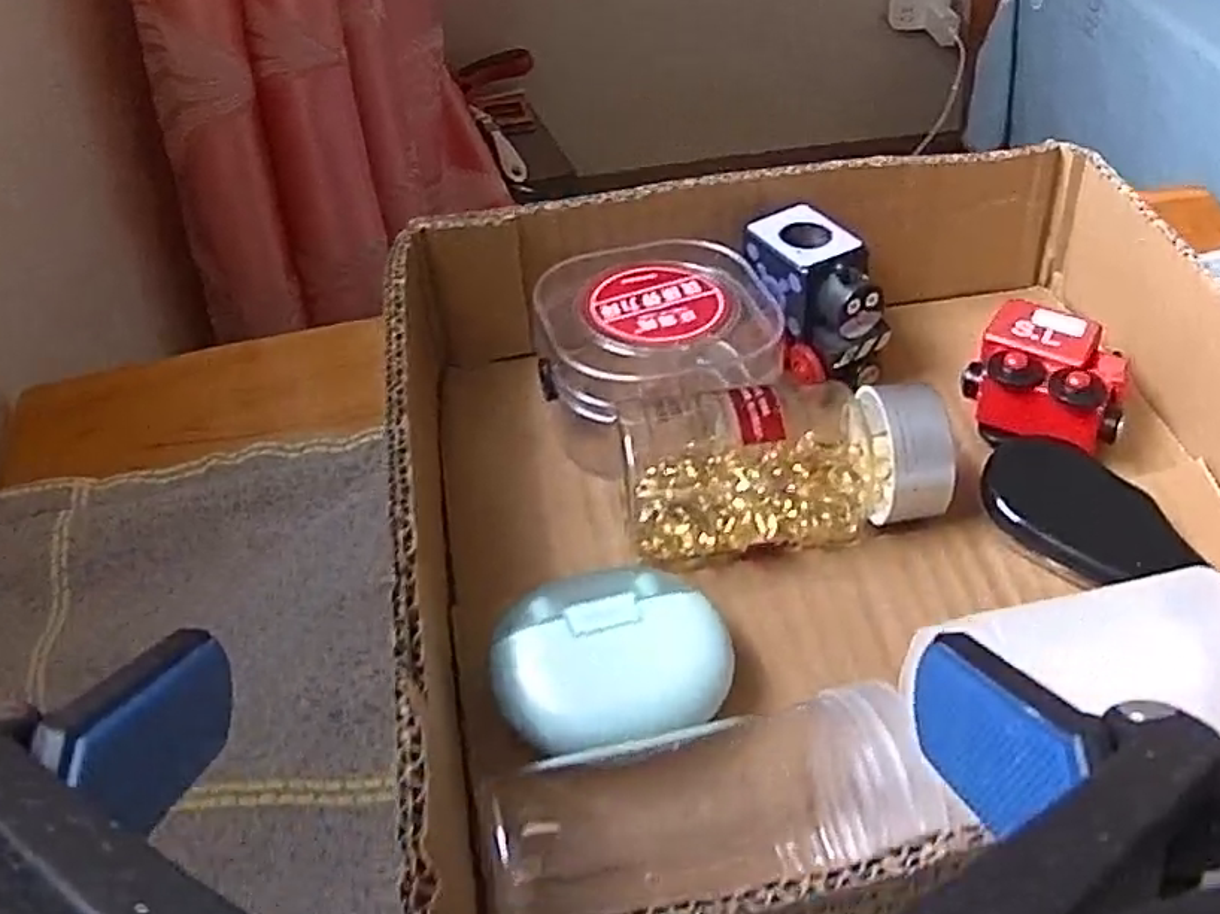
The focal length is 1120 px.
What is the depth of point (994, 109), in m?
1.266
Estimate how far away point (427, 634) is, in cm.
24.1
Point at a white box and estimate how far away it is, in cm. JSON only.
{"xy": [1110, 664], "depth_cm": 22.6}
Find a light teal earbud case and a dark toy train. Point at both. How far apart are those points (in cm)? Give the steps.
Light teal earbud case: at (610, 676), depth ≈ 25.5 cm
Dark toy train: at (819, 273), depth ≈ 34.6 cm
Gap across the image ≈ 12.4 cm
Depth gap = 34.6 - 25.5 = 9.1 cm
Distance = √(gap across the image² + depth gap²) = √(12.4² + 9.1²) = 15.4 cm
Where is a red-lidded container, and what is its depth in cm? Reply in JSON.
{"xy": [655, 318], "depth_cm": 34.0}
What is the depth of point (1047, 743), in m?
0.102
